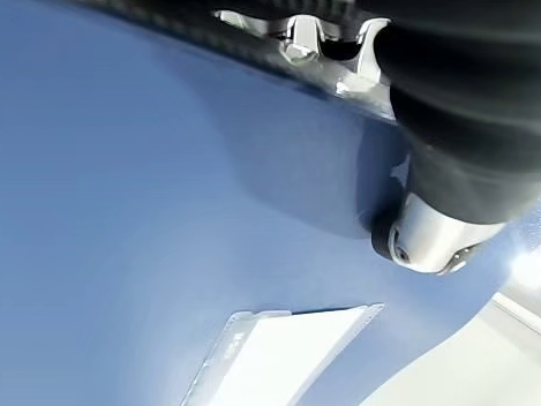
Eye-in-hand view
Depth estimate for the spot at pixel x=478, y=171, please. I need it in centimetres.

7.1 cm.

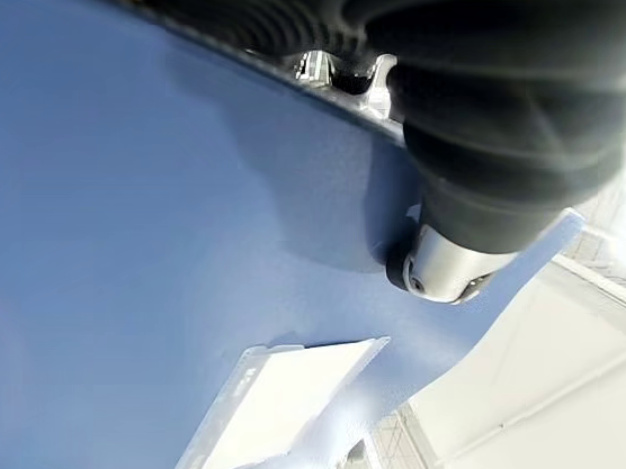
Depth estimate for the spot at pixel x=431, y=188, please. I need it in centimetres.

8.6 cm.

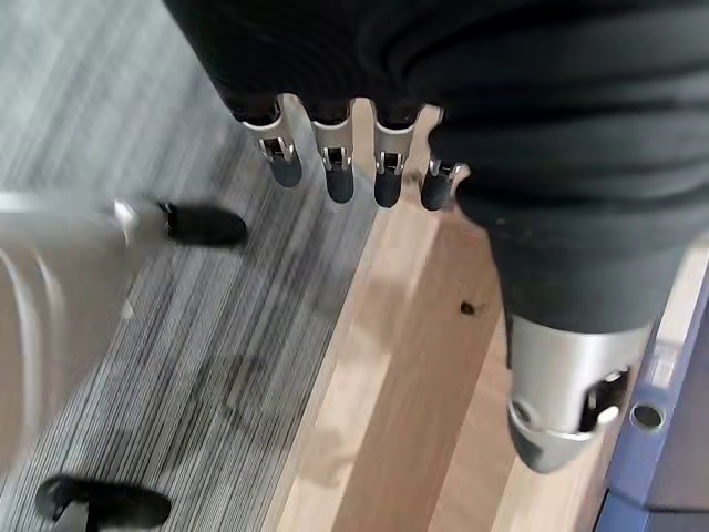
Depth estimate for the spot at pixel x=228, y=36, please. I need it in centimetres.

6.9 cm.

